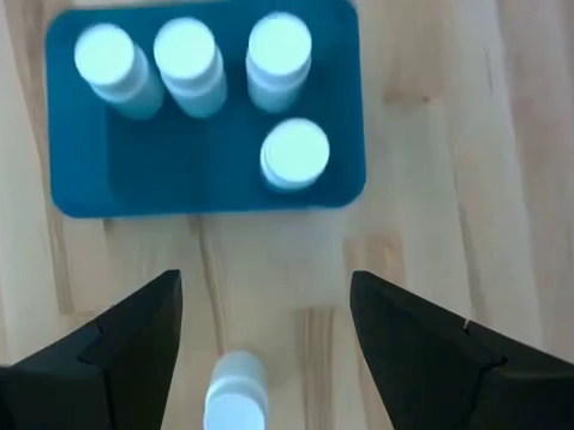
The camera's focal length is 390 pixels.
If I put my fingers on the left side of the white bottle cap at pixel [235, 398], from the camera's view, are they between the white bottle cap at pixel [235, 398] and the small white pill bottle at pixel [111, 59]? yes
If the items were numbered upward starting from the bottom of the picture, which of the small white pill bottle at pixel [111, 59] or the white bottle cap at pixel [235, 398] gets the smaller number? the white bottle cap
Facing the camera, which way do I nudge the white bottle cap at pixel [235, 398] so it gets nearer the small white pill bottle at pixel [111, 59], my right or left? right
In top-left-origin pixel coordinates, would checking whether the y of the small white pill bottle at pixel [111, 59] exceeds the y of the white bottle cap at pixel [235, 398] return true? no
